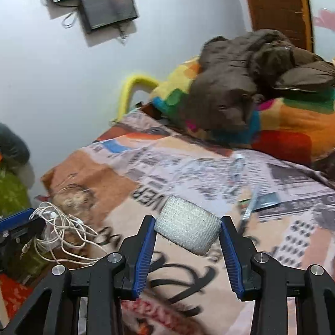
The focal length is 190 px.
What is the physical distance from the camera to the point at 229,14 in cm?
171.0

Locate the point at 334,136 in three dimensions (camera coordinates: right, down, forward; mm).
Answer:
(372, -77, 306)

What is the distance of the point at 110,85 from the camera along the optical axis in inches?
48.38

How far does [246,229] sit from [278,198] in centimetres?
8.9

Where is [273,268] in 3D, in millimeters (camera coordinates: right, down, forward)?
(44, 43, 63)

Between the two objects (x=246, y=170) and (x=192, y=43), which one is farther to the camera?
(x=192, y=43)

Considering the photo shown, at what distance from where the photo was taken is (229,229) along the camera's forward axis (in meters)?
0.099

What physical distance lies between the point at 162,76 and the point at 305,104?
1.335 m

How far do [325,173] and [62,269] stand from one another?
48.2 centimetres

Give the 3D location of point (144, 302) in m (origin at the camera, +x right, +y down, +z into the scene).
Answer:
(-0.048, 0.245, 0.286)

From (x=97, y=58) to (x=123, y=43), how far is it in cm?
23.0

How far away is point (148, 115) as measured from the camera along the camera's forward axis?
0.857 meters

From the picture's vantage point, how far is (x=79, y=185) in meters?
0.480

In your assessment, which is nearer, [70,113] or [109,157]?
[109,157]

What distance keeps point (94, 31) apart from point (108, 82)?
39.6cm

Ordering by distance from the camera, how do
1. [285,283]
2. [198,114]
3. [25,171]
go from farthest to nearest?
[25,171] → [198,114] → [285,283]

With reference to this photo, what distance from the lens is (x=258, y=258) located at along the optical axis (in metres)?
0.071

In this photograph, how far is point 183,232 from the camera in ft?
0.360

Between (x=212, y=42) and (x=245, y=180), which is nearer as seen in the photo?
(x=245, y=180)

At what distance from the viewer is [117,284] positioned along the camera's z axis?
6.7 centimetres

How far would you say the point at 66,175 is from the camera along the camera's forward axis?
1.702 feet

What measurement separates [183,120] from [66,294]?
0.690 metres

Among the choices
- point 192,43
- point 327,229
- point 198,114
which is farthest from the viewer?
point 192,43
